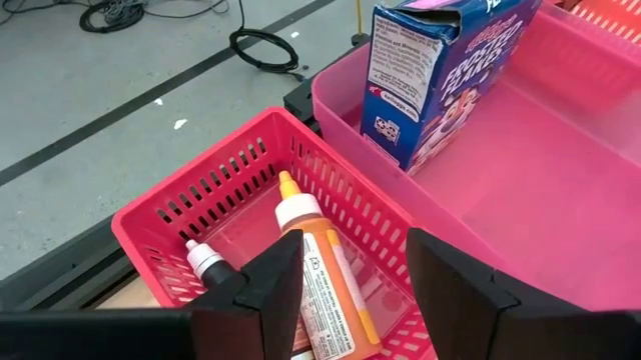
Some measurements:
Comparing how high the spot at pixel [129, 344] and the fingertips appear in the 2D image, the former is lower.
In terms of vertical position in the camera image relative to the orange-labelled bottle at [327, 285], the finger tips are further up.
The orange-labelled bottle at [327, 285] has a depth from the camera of 6.5 inches.
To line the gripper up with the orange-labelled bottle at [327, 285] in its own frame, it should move 0.3 inches left and 2.0 inches down.
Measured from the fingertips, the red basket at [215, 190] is 4.6 inches away.
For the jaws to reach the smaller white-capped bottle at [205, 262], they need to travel 3.1 inches left, 2.1 inches down and 2.6 inches forward.
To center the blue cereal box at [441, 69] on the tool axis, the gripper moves 1.6 inches right and 2.1 inches up.
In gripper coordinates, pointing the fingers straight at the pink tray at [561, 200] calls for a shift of 6.2 inches right and 1.3 inches down.
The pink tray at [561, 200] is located 7.8 inches from the end effector's fingertips.
